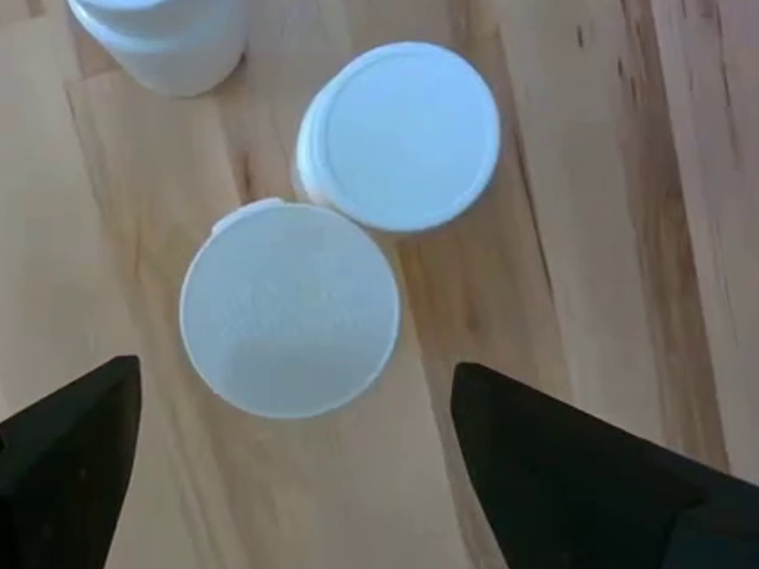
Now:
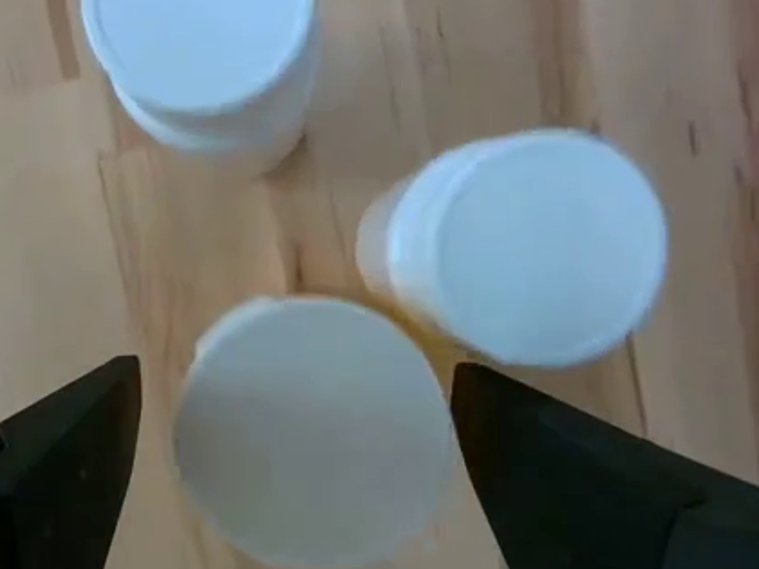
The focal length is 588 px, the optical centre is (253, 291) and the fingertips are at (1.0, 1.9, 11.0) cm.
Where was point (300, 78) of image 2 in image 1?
out of view
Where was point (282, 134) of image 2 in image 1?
[220, 45]
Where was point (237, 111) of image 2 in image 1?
[170, 1]
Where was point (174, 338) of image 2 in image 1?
[143, 244]
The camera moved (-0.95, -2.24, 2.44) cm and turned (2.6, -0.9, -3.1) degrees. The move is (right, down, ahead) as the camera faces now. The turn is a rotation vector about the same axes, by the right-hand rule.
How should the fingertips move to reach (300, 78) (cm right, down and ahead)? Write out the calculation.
Same point in image 1: out of view, so can't triangulate
Depth by eye ≈ 9.8 cm
Right of the camera = (x − centre x) × depth ÷ focal length = (300 − 253) × 9.8 ÷ 588 = 0.8 cm
Down from the camera = (y − centre y) × depth ÷ focal length = (78 − 291) × 9.8 ÷ 588 = -3.6 cm
Offset = (right, down, depth) − fingertips = (0.8, -3.6, 9.8) − (1.0, 1.9, 11.0) = (-0.2, -5.5, -1.2) cm
If I closed now, would that point be between the fingertips? no
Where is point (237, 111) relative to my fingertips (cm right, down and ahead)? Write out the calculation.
Same point in image 1: (170, 1)
Lens distortion: small
Without the rotation = (170, 1) rotated by (-2.6, 0.9, 3.1) degrees = (196, 30)
Disparity in y = 30 − 111 = -81 px
Pixels from centre = 30 − 291 = -261 px
Depth = (focal length × move down − pixels from centre × move ahead) ÷ disparity = (588 × (-2.24) − (-261) × 2.44) ÷ (-81) = (-1317.12 − (-636.84)) ÷ (-81) = -680.28 ÷ (-81) = 8.4 cm
Right of the camera = (x − centre x) × depth ÷ focal length = (237 − 253) × 8.4 ÷ 588 = -0.2 cm
Down from the camera = (y − centre y) × depth ÷ focal length = (111 − 291) × 8.4 ÷ 588 = -2.6 cm
Offset = (right, down, depth) − fingertips = (-0.2, -2.6, 8.4) − (1.0, 1.9, 11.0) = (-1.2, -4.5, -2.6) cm
If I closed now, would that point be between the fingertips? no
